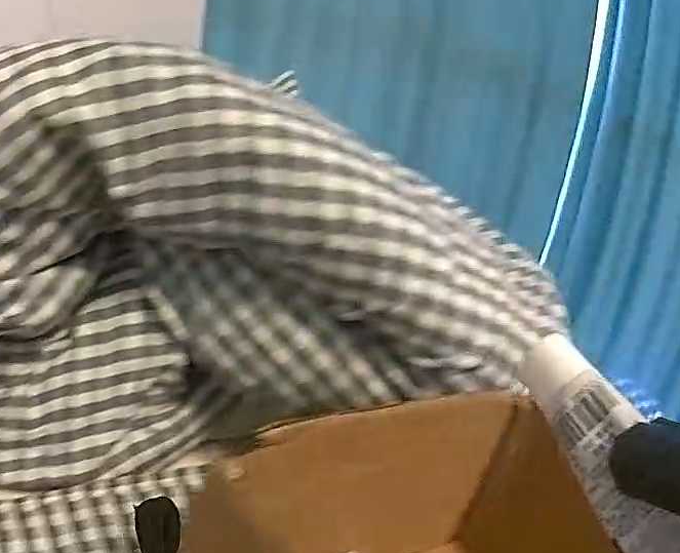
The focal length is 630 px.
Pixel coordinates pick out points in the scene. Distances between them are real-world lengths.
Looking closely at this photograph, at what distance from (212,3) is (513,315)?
117.2 centimetres

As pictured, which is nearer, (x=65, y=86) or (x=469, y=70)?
(x=65, y=86)

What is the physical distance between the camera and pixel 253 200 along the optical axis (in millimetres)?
390

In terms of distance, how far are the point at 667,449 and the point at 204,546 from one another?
0.785ft

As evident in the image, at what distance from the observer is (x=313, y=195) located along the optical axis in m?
0.39

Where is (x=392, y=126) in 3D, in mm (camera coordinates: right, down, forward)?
(168, -436, 1819)

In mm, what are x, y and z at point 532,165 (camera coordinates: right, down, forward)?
(724, -426, 2253)

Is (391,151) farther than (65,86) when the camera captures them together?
Yes

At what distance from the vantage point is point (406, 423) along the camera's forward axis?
39.1 cm

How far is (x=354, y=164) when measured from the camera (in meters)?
0.41

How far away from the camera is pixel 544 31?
6.654 ft

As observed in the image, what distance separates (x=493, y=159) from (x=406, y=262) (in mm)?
1847

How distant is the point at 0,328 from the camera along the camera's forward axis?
0.39 meters

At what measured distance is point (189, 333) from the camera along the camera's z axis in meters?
0.46

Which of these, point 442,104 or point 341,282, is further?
point 442,104

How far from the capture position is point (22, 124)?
13.18 inches

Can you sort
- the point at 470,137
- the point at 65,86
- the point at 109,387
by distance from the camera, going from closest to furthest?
the point at 65,86, the point at 109,387, the point at 470,137

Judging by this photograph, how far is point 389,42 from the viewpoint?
5.548 feet

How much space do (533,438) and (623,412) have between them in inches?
11.45

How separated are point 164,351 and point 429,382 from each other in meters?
0.20

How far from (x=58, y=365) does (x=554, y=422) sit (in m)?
0.39

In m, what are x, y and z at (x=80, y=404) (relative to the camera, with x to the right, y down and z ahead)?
(-0.195, 0.095, 0.443)

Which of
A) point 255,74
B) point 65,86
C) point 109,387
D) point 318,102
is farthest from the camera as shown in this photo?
point 318,102
